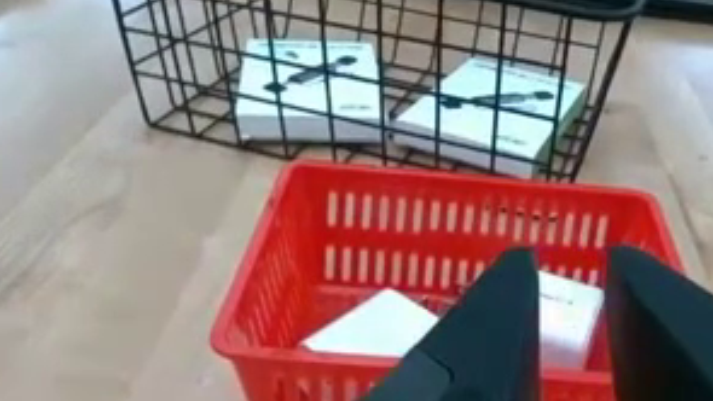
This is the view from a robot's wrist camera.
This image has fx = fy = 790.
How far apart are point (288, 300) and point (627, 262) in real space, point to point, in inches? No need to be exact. Roughly 9 inches.
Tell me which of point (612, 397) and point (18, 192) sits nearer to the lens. Point (612, 397).
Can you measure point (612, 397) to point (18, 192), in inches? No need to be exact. Roughly 12 inches.
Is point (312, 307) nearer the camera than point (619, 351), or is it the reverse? Point (619, 351).
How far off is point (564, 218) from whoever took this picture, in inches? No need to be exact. Roughly 13 inches.
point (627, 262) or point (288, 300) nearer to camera Point (627, 262).
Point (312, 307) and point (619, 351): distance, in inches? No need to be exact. Roughly 10 inches.
